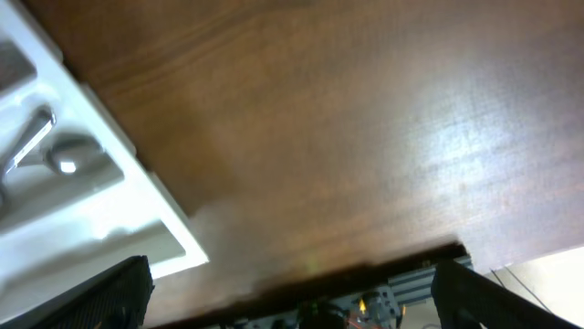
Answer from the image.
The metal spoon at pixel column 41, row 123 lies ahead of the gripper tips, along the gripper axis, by 8.3 inches.
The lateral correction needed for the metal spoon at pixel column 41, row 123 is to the left.
